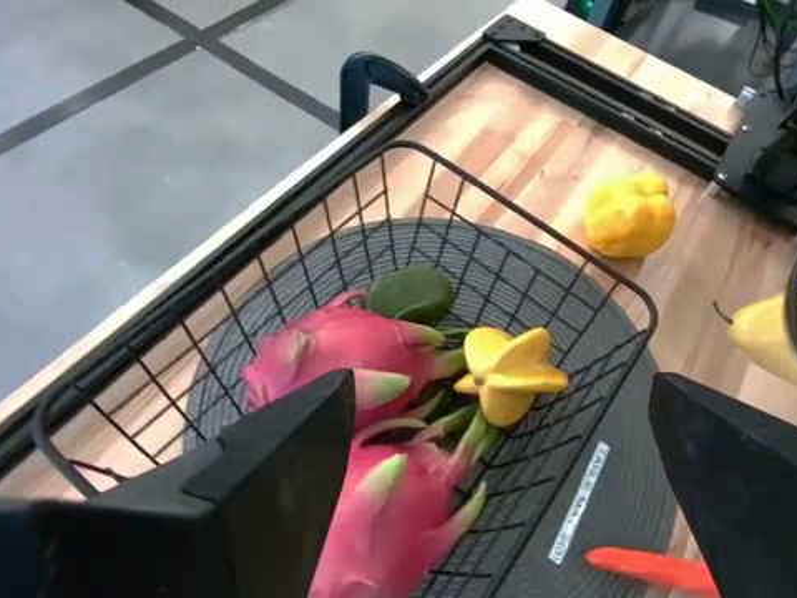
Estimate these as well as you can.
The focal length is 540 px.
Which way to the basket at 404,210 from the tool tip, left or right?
Left

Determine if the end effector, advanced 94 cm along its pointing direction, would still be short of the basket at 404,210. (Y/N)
N

